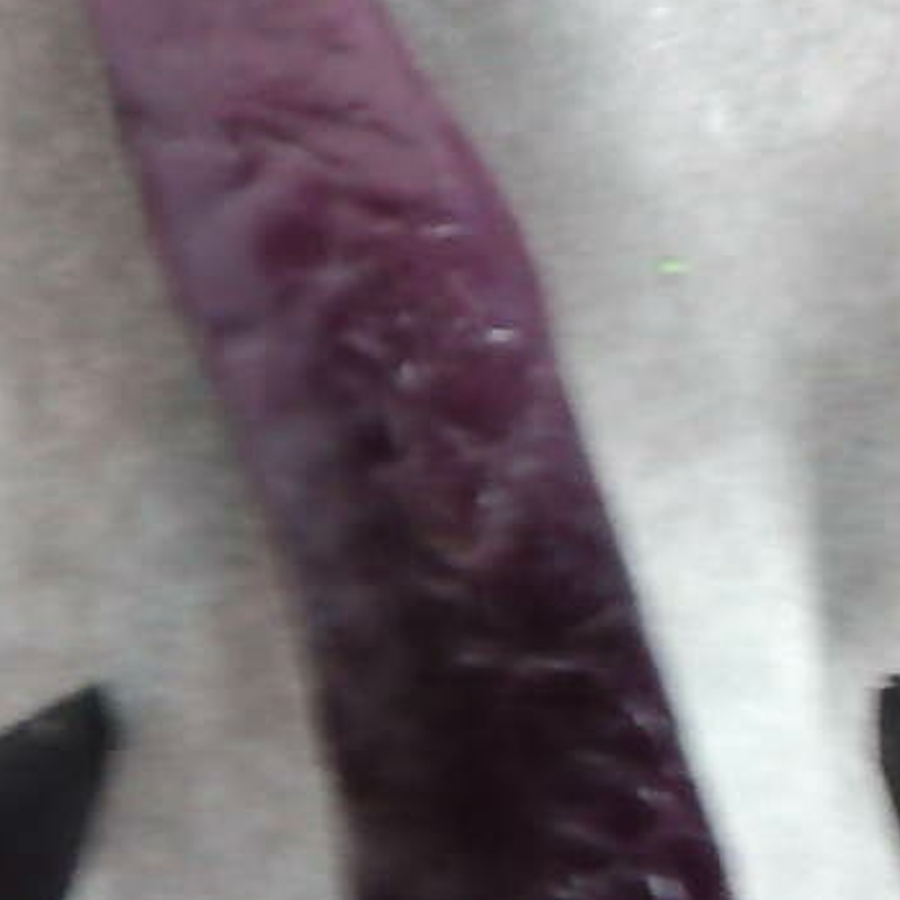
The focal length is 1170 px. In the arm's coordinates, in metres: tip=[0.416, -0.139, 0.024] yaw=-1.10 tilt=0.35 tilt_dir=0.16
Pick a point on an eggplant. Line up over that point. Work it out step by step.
Eggplant: pixel (424, 563)
Where the gripper would land: (491, 720)
Gap right in the image ≈ -0.009 m
Gap up in the image ≈ 0.020 m
Image right, in the arm's axes = (cos(yaw), sin(yaw)) = (cos(-1.10), sin(-1.10)) = (0.454, -0.891)
Image up, in the arm's axes = (-sin(yaw), cos(yaw)) = (0.891, 0.454)
Move = gap right * image right + gap up * image up = -0.009 * (0.454, -0.891) + 0.020 * (0.891, 0.454) = (0.014, 0.017) m
Goal = tip + move = (0.416, -0.139) + (0.014, 0.017) = (0.430, -0.122) m
Length of the move = sqrt(0.014^2 + 0.017^2) = 0.022 m
Lined up to begin with (within 0.02 m)? 0.022 >= 0.02, so no
